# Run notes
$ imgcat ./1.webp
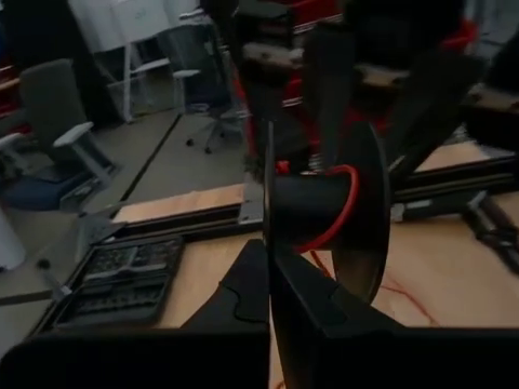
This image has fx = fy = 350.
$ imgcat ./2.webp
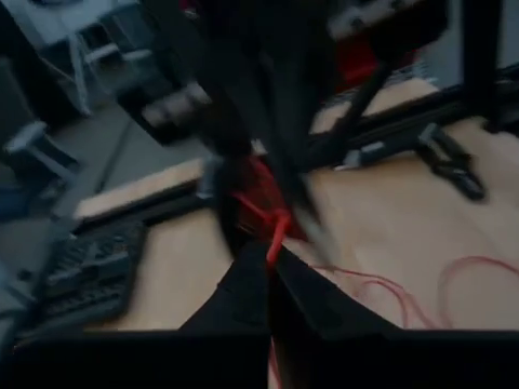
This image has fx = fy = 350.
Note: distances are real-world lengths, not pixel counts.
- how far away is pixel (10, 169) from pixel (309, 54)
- Pixel (309, 54) and pixel (10, 169) are 2.279 meters apart.
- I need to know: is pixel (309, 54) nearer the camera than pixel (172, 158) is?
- yep
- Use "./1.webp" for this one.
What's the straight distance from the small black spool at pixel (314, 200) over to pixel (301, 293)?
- The vector from the small black spool at pixel (314, 200) to pixel (301, 293) has a length of 0.067 meters.
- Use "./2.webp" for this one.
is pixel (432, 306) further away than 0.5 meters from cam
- nope
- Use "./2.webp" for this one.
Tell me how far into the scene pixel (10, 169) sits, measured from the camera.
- The camera sees pixel (10, 169) at a depth of 1.926 meters.
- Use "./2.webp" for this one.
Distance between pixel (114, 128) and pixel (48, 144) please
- A string stretched from pixel (114, 128) to pixel (48, 144) would measure 2.093 meters.
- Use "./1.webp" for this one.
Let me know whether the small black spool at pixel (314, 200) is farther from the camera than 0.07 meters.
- yep
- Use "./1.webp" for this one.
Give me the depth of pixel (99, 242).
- The camera's distance to pixel (99, 242) comes out to 0.645 meters.
